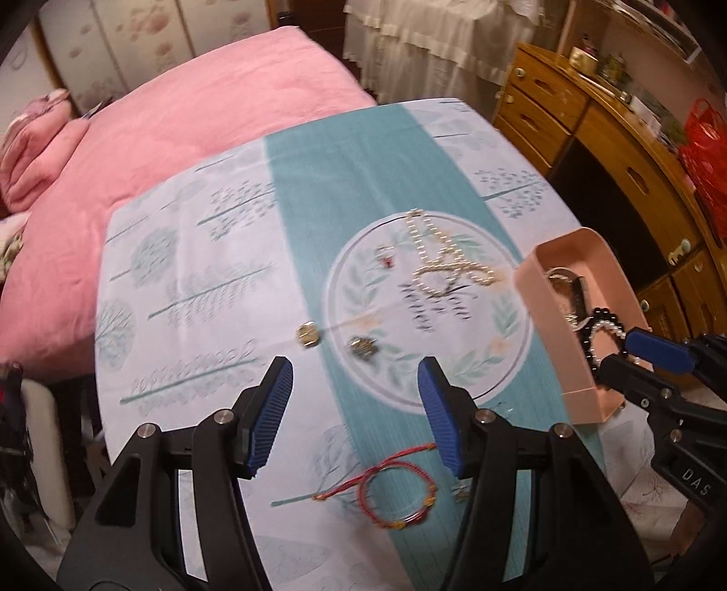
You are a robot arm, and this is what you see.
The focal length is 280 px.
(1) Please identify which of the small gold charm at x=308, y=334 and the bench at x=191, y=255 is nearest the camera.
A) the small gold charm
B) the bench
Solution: A) the small gold charm
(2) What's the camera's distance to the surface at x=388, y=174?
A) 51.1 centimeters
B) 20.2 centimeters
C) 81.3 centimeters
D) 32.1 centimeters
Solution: D) 32.1 centimeters
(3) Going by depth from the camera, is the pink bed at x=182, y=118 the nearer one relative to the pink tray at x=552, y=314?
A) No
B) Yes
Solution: A) No
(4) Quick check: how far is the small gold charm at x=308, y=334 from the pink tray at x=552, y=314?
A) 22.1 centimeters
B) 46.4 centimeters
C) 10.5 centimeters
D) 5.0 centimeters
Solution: A) 22.1 centimeters
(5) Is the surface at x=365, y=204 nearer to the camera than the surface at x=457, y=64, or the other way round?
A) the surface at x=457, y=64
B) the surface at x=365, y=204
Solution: B) the surface at x=365, y=204
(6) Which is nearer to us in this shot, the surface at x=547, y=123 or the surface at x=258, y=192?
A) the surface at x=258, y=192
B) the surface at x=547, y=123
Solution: A) the surface at x=258, y=192
